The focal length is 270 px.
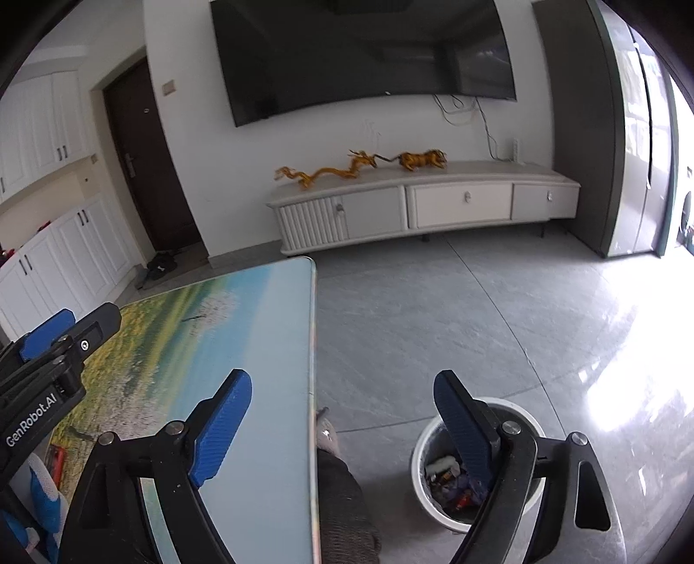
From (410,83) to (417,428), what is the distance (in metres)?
1.467

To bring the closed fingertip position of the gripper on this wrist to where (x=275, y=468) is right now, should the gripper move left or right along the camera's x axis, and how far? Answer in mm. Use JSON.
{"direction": "left", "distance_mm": 65}

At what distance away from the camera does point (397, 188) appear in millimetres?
1108

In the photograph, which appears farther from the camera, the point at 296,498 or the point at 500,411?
the point at 500,411

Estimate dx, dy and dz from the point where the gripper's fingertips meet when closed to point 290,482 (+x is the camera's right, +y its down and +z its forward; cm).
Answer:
(-4.9, 12.7, 7.1)

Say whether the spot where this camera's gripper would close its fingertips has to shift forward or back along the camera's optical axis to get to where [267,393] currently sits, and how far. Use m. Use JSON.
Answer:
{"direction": "forward", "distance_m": 0.154}

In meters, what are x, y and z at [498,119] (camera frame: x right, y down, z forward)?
(0.909, -1.064, 1.084)

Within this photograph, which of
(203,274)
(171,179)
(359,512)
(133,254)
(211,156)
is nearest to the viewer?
(359,512)

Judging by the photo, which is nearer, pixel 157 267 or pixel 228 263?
pixel 228 263

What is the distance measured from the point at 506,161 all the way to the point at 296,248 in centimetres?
137.4

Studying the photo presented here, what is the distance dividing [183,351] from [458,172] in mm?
1300

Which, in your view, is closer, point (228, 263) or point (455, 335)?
point (455, 335)

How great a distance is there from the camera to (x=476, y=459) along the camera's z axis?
6.7cm

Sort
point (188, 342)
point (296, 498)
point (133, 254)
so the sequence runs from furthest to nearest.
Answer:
1. point (133, 254)
2. point (188, 342)
3. point (296, 498)

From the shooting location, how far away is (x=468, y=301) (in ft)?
3.241

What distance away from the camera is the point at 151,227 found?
2.008 meters

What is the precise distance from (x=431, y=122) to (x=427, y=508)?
1.565m

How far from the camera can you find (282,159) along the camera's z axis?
1237 mm

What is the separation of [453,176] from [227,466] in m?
1.307

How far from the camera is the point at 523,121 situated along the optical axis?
106.7cm

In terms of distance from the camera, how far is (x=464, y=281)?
1.089m

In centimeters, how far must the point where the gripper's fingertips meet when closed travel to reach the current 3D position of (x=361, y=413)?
65.2

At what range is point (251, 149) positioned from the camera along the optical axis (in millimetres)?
1194

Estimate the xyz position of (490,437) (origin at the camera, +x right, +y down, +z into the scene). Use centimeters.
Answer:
(4.6, 4.2, 6.6)

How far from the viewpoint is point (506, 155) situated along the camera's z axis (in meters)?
1.218

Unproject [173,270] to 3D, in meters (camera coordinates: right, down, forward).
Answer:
(-1.342, -0.253, 1.807)

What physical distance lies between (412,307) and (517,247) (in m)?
0.795
